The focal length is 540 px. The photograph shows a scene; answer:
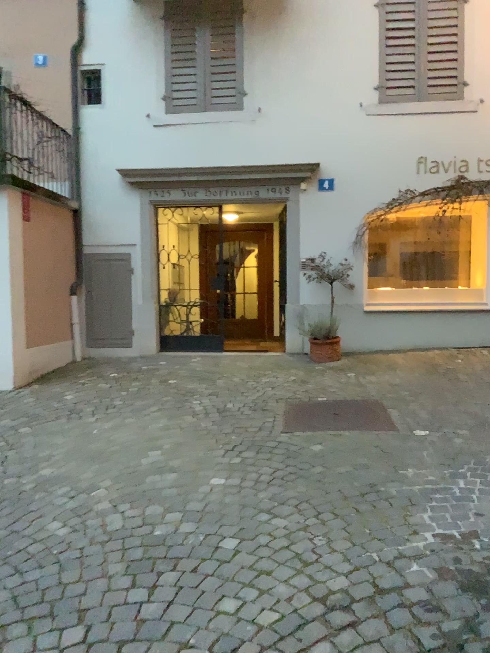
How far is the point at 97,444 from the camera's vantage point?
3.97 m

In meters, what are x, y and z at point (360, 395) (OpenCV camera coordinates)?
(1.02, 0.67, 4.76)

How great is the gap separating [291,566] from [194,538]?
21.2 inches

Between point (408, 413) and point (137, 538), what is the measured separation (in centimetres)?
237

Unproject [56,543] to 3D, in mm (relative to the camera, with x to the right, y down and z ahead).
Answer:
(-925, 1104, 2674)

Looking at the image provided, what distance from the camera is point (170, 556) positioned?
2.46 m

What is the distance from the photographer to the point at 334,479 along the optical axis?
10.2 feet

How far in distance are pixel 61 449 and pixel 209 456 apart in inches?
44.0

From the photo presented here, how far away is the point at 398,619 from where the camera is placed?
188 cm

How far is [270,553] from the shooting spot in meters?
2.39

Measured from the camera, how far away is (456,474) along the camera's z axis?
9.91 ft

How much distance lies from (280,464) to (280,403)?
1.32m

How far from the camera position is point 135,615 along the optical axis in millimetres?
2084

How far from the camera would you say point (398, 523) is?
8.33 feet

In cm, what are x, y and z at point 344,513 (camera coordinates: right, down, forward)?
(50, 96, 270)

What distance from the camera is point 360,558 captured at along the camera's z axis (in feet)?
7.45
